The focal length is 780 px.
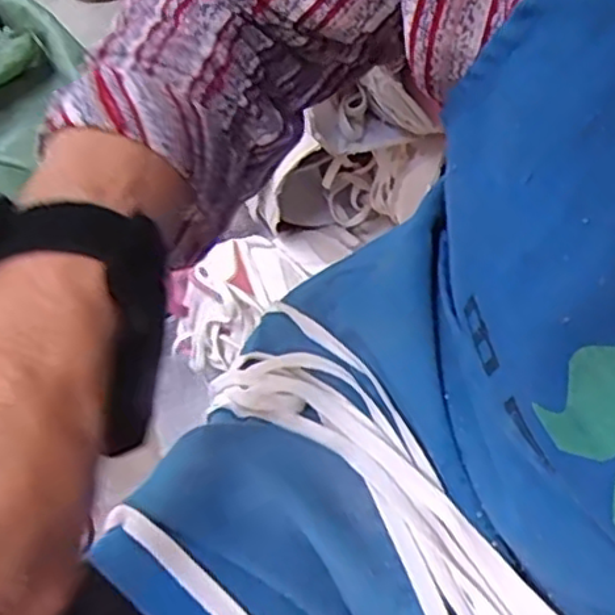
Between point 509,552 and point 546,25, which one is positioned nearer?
point 546,25

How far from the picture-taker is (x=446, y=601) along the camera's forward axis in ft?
1.020

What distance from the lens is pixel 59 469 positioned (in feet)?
0.801

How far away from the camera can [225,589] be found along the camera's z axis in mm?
311

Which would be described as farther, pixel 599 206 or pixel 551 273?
pixel 551 273

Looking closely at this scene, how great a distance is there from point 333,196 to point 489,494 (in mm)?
504

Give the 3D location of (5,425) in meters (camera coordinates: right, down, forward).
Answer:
(-0.085, 0.033, 0.238)

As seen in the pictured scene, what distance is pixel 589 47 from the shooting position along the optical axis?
0.198 metres

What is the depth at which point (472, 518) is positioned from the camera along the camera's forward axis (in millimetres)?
325

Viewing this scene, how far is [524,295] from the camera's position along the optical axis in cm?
25.5

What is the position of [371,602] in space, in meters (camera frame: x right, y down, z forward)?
(0.025, 0.110, 0.308)

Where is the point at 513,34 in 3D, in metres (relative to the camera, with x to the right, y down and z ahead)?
(0.061, -0.081, 0.222)

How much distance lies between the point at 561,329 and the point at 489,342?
5.0cm

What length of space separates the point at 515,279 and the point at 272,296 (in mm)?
534

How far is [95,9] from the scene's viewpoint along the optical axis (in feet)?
4.724

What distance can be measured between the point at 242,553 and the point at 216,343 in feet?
1.551

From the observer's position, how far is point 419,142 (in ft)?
2.205

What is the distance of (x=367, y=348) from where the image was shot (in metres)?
0.386

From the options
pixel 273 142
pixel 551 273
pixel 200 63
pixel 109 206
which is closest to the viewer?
pixel 551 273

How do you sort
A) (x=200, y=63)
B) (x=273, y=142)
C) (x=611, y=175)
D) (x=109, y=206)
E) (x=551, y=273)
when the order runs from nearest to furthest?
(x=611, y=175)
(x=551, y=273)
(x=109, y=206)
(x=200, y=63)
(x=273, y=142)

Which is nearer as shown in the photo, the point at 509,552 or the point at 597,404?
the point at 597,404

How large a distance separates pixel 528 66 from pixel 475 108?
0.116 ft

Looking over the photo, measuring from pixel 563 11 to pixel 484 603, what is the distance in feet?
0.717
